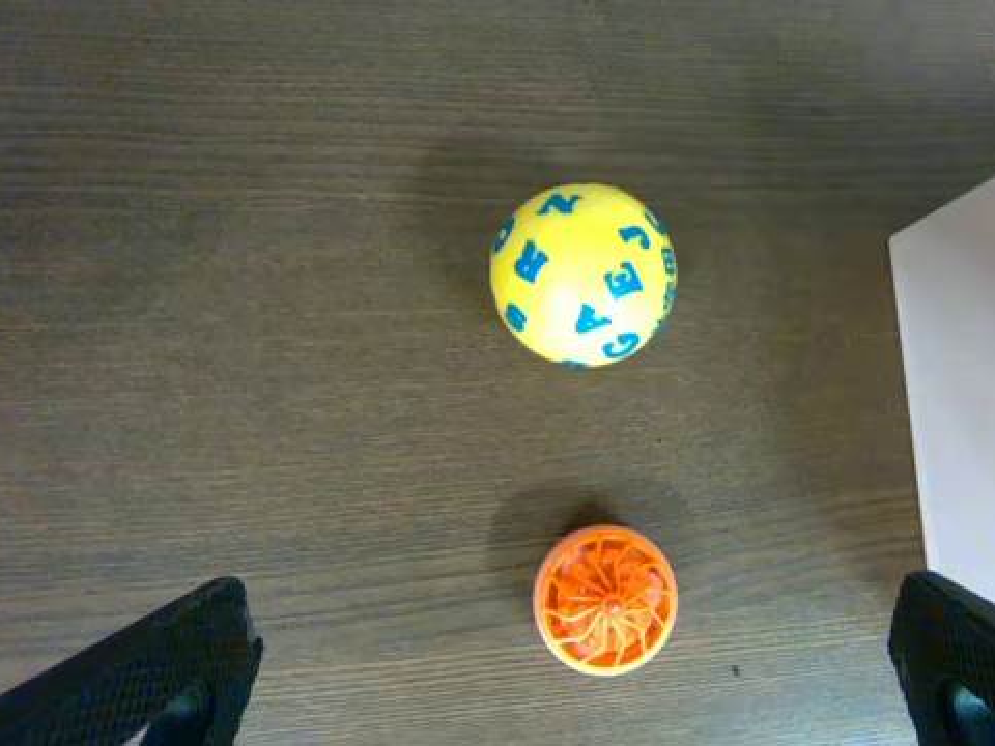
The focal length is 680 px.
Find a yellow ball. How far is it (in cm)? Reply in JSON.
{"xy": [581, 251], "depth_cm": 21.6}
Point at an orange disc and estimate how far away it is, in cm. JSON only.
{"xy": [604, 591], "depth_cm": 23.5}
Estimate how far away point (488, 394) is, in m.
0.27
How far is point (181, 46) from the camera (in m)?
0.27
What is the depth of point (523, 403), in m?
0.27
